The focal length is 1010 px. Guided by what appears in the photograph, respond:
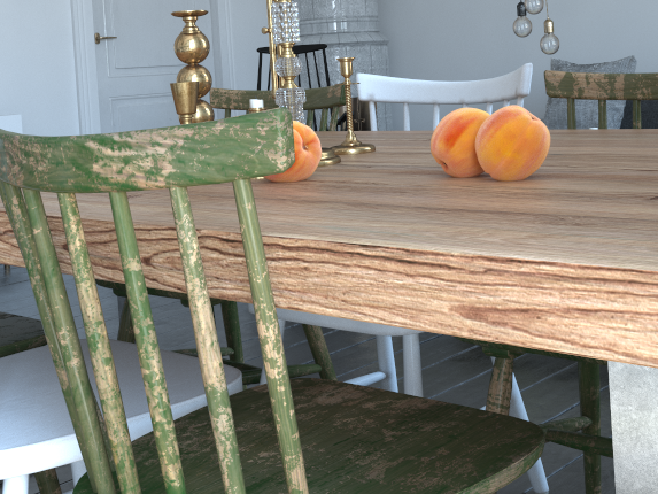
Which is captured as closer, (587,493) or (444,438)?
(444,438)

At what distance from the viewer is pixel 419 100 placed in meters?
2.15

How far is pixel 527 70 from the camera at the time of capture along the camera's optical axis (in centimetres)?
187

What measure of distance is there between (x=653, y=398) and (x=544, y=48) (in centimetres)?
289

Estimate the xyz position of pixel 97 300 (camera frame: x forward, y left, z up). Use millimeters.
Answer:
(939, 205, -45)

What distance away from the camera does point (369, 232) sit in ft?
2.76

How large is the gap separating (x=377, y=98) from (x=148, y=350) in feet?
4.45

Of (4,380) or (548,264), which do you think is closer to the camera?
(548,264)

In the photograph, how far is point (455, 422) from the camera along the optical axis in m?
1.19

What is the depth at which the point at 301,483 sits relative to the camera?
92cm

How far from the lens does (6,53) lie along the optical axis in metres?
5.57

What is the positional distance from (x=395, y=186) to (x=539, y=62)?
518 cm

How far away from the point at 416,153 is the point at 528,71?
0.41m

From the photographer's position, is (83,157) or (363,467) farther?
(363,467)

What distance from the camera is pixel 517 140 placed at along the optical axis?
44.3 inches

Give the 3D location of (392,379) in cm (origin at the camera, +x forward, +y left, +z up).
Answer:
(222, -14, -28)

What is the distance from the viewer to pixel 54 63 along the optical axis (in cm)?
578

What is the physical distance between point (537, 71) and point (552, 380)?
3767 millimetres

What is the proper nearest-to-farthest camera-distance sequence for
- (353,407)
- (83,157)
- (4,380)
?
1. (83,157)
2. (353,407)
3. (4,380)

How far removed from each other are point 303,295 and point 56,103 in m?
5.26

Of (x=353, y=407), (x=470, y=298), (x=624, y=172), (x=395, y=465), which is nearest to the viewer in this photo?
(x=470, y=298)

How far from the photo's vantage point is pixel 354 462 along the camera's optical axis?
1108mm

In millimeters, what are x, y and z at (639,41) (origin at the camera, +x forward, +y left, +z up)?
(5598, -1780, 1162)
